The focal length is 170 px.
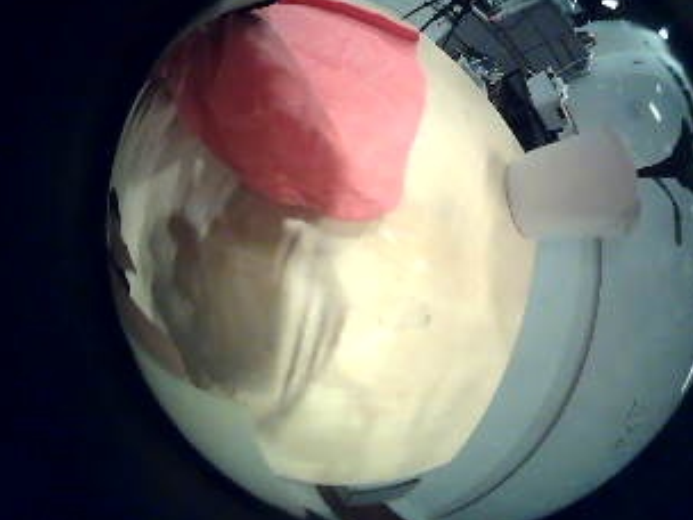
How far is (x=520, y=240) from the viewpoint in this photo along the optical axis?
0.193 metres

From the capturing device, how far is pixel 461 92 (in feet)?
0.472

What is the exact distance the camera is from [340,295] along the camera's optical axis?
0.140m

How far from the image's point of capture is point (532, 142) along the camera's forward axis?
42.6 cm

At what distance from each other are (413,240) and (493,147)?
0.235m

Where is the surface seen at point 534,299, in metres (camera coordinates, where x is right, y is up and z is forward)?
(0.717, -0.215, 0.409)

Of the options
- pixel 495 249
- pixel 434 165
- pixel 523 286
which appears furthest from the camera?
pixel 523 286

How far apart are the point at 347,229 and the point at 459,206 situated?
130 mm

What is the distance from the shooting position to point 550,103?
16.5 centimetres

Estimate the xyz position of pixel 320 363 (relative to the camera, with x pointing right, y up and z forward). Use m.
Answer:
(-0.027, -0.086, 0.141)

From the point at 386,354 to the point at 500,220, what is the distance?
238 mm

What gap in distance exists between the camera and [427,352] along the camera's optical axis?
0.162 metres

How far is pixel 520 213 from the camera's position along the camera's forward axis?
16.1 cm

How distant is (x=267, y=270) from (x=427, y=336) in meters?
0.157

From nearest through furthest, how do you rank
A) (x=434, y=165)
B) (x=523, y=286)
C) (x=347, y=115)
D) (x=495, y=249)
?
1. (x=347, y=115)
2. (x=434, y=165)
3. (x=495, y=249)
4. (x=523, y=286)

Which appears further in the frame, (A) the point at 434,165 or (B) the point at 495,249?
(B) the point at 495,249

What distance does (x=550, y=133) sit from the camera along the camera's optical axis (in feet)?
0.953

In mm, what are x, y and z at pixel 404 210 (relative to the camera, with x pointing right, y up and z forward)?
(51, 44, 144)

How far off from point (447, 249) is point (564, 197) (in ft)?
0.626

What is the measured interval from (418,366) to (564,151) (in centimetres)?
35.0

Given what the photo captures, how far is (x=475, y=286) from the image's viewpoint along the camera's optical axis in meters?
0.170

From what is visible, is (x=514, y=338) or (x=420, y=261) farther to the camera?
(x=514, y=338)
